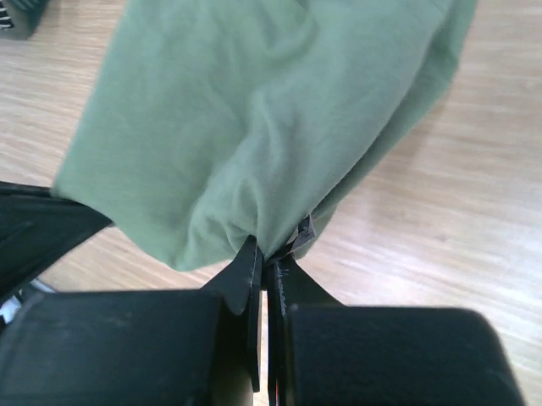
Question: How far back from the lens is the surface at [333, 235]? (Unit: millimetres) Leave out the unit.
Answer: 310

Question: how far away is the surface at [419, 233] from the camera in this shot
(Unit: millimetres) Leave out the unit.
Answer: 276

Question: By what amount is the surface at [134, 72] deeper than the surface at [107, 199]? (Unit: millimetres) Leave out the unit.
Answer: 31

